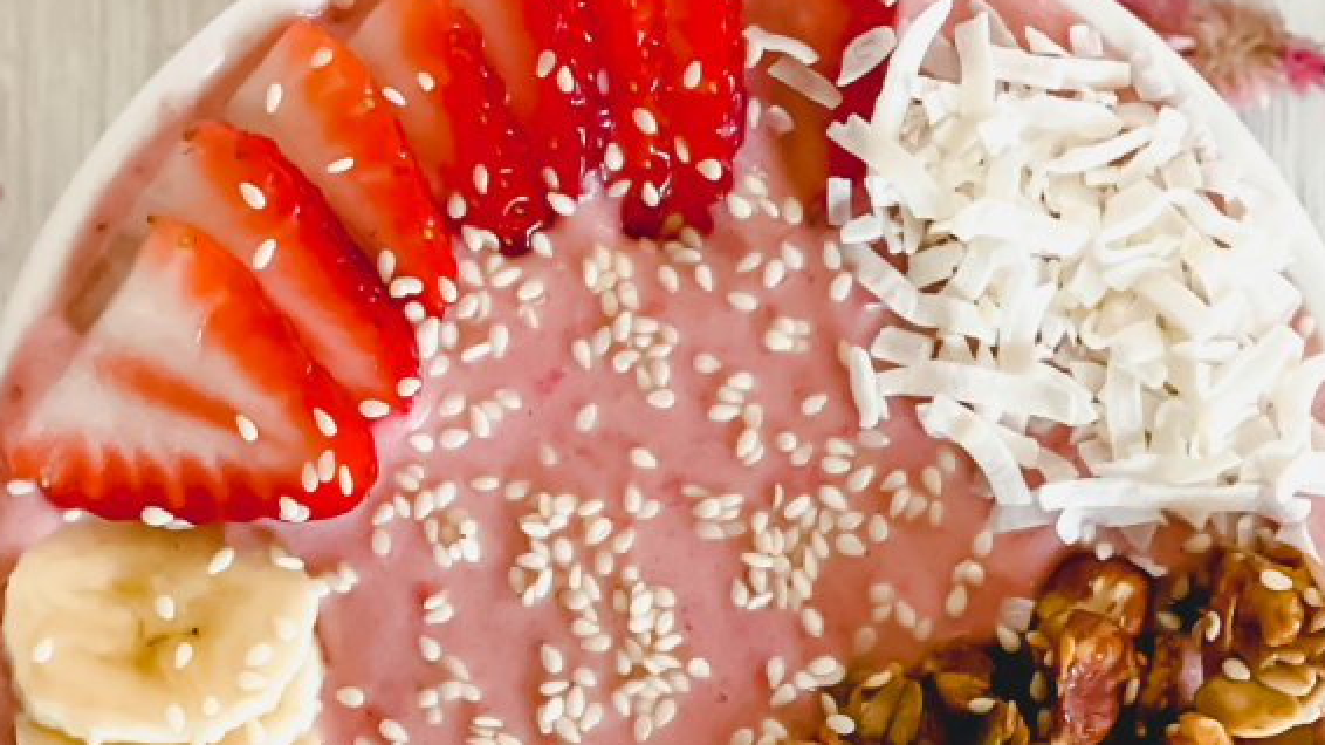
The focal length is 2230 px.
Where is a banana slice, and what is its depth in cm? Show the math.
Position in the image: (153, 633)
Endpoints: (3, 631), (310, 636)
Size in the image = sqrt((310 - 3)^2 + (636 - 631)^2) = 307 px
Real size ≈ 3.2 cm
Depth = focal length * real size / size in the image = 2230 * 3.2 / 307 = 23.2 cm
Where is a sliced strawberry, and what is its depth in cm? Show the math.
Position in the image: (193, 404)
Endpoints: (57, 380), (371, 436)
Size in the image = sqrt((371 - 57)^2 + (436 - 380)^2) = 319 px
Real size ≈ 3.3 cm
Depth = focal length * real size / size in the image = 2230 * 3.3 / 319 = 23.1 cm
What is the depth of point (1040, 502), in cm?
23.6
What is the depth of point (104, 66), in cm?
27.8
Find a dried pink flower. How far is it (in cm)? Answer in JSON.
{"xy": [1227, 40], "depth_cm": 28.1}
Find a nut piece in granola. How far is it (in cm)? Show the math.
Position in the image: (1279, 643)
Endpoints: (1265, 549), (1293, 725)
Size in the image = sqrt((1293 - 1265)^2 + (725 - 549)^2) = 178 px
Real size ≈ 1.8 cm
Depth = focal length * real size / size in the image = 2230 * 1.8 / 178 = 22.6 cm
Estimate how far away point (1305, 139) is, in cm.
28.3
